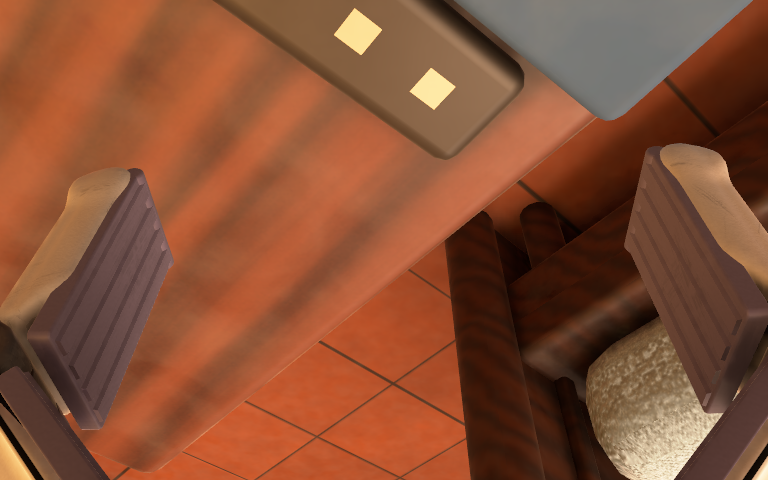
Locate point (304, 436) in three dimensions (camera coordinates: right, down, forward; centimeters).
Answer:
(-21.1, 52.3, 177.1)

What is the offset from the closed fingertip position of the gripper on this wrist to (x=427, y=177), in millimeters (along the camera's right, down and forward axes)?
(17, -20, 159)

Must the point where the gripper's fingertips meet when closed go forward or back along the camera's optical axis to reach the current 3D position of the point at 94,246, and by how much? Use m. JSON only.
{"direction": "back", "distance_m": 0.025}

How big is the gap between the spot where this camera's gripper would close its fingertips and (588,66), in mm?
130

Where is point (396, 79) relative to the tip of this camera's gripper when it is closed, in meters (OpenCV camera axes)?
(0.003, -0.052, 0.110)

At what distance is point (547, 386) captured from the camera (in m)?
1.053

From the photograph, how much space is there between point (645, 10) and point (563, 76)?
3.3 centimetres

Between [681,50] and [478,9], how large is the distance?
0.072 metres

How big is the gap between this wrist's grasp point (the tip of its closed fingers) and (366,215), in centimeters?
17.3

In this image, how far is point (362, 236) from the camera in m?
0.317

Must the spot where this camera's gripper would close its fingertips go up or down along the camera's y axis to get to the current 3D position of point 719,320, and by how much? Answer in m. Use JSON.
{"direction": "down", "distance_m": 0.019}

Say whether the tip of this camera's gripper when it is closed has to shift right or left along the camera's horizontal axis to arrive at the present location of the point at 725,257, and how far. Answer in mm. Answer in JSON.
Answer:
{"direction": "right", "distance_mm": 50}

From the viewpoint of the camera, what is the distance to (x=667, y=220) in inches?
4.59

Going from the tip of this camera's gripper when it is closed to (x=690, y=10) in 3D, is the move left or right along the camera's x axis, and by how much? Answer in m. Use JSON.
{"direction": "right", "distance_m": 0.099}

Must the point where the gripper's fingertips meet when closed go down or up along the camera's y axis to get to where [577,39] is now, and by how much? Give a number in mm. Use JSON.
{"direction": "up", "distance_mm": 61}

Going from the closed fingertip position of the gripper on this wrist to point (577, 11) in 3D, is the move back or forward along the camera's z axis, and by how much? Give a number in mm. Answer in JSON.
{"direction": "forward", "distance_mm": 83}

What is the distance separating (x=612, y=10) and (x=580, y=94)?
31 millimetres

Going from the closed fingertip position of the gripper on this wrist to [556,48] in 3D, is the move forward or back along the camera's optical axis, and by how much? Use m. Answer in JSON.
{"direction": "forward", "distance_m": 0.091}

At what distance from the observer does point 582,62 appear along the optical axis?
23.1 centimetres

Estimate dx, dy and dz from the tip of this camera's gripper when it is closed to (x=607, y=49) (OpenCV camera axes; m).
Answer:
(0.075, -0.058, 0.092)
